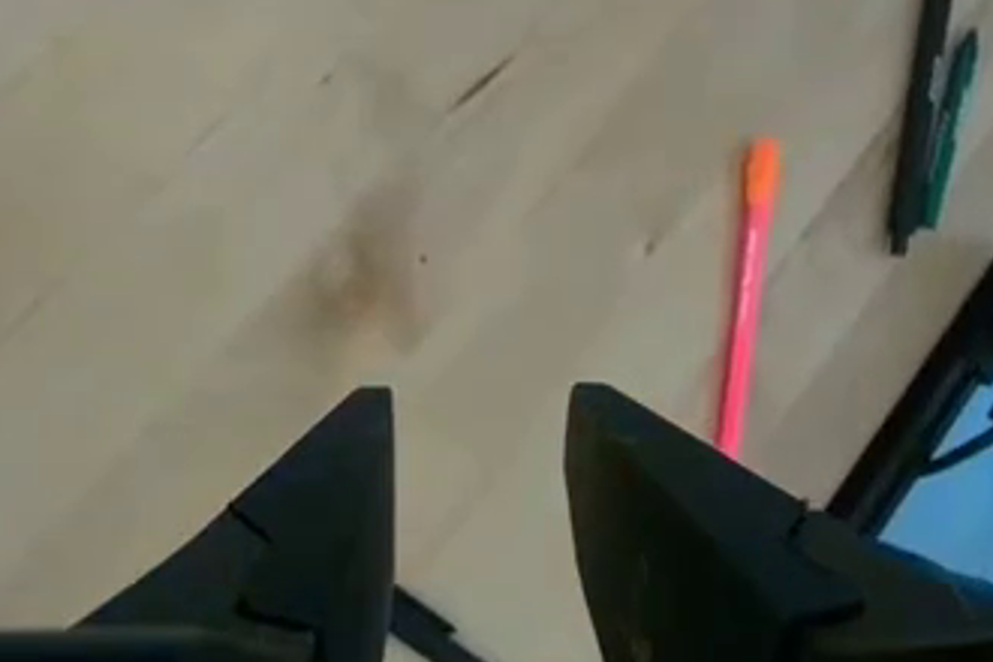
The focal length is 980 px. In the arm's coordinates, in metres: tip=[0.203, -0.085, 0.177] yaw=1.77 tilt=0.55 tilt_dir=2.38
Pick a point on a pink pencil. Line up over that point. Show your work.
Pink pencil: at (759, 167)
Going straight down, the gripper lands at: (123, 311)
Gap right in the image: about 0.234 m
Gap up in the image: about 0.047 m
Image right, in the arm's axes = (cos(yaw), sin(yaw)) = (cos(1.77), sin(1.77)) = (-0.198, 0.980)
Image up, in the arm's axes = (-sin(yaw), cos(yaw)) = (-0.980, -0.198)
Move = gap right * image right + gap up * image up = 0.234 * (-0.198, 0.980) + 0.047 * (-0.980, -0.198) = (-0.092, 0.220) m
Target = tip + move = (0.203, -0.085) + (-0.092, 0.220) = (0.111, 0.135) m
Length of the move = sqrt((-0.092)^2 + 0.220^2) = 0.238 m
Lined up already (within 0.02 m)? 0.238 >= 0.02, so no
